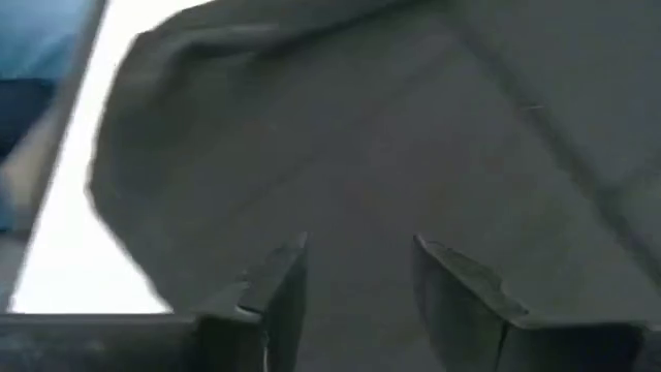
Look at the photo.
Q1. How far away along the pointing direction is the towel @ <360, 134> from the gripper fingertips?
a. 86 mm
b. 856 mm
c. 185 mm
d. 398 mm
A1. a.

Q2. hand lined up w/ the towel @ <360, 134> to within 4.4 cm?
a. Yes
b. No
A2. a.

